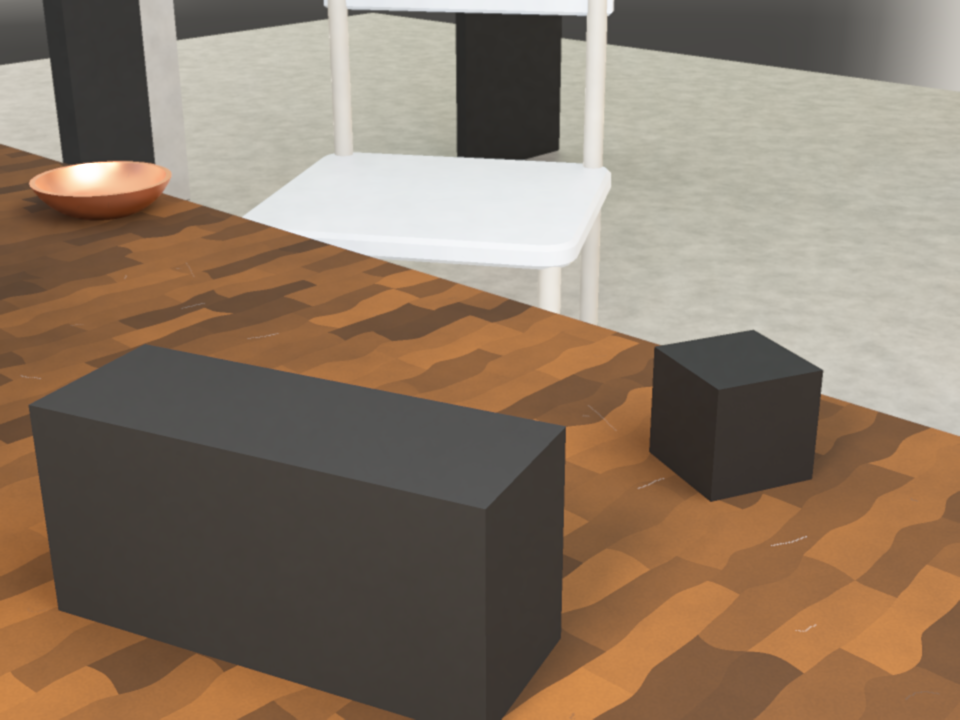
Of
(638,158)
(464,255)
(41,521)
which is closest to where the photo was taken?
(41,521)

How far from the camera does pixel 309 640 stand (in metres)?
0.334

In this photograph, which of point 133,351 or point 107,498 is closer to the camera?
point 107,498

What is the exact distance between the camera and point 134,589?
1.169 ft

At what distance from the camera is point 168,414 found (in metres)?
0.343

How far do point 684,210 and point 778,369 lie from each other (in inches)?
118.08

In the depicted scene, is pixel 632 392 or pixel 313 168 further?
pixel 313 168

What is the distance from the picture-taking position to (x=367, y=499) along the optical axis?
0.310 meters

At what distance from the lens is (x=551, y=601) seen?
0.348 meters

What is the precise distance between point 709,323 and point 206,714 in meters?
2.359

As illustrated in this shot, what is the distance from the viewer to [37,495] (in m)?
0.437

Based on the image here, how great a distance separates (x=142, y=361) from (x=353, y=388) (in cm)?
6.5

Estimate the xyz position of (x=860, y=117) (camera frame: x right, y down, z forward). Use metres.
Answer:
(1.268, -0.808, 4.402)

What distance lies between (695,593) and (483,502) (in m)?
0.108

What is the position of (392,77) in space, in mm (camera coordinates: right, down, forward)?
(-338, -1091, 5103)

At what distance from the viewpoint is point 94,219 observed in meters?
0.730

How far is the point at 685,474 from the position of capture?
44.3 centimetres
